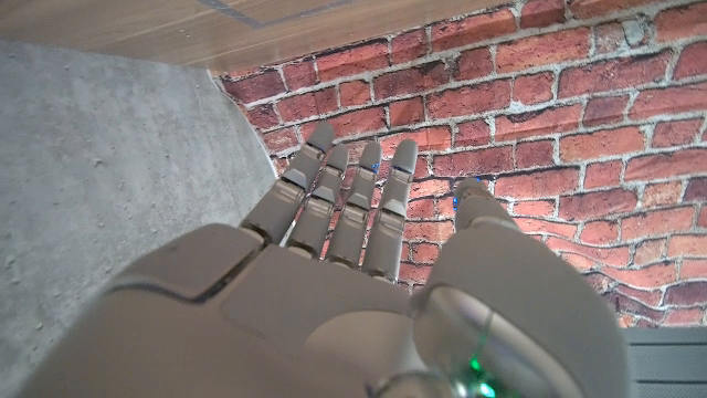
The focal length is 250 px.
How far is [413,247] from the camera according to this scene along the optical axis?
31.12 inches

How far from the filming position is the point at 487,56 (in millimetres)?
555

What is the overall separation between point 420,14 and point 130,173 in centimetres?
57.9

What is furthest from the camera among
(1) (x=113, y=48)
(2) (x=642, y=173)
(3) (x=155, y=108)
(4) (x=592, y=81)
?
(2) (x=642, y=173)

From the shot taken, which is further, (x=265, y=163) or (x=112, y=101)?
(x=265, y=163)

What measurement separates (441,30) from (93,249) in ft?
2.45

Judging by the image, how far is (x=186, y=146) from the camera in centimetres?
49.7

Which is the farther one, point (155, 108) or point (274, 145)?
point (274, 145)

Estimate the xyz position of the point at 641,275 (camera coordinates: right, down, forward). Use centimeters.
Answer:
(74.0, 16.5, 64.2)

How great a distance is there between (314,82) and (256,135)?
8.96 inches

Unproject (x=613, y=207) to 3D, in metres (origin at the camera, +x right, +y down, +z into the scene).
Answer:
(0.626, -0.001, 0.601)

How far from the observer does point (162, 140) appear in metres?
0.45

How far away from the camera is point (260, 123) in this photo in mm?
715

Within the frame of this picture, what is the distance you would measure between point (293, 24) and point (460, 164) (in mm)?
457

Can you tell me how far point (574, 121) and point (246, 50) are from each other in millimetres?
730

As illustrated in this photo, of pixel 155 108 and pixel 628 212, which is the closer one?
pixel 155 108

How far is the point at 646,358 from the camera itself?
1.30 meters

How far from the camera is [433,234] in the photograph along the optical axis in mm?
746

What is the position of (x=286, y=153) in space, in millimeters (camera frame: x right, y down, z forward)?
(-218, -153, 749)

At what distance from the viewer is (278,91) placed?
680mm

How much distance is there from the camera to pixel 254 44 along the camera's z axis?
18.29 inches

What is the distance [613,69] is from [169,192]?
92.5 centimetres

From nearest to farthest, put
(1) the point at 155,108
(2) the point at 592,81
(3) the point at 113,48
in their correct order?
(3) the point at 113,48, (1) the point at 155,108, (2) the point at 592,81
